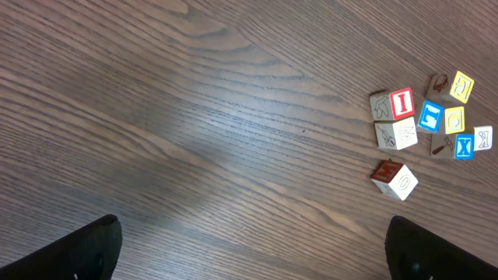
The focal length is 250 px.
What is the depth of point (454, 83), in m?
0.290
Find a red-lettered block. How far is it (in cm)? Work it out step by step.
Pixel: (393, 178)
Edge pixels: (383, 193), (405, 165)
Size in the image = √((405 − 383)² + (193 − 165)²) = 36 px
True size ≈ 4.1 cm
Depth = focal length × true size / size in the image = 250 × 4.1 / 36 = 28.5 cm
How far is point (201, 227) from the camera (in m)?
0.251
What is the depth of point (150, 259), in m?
0.240
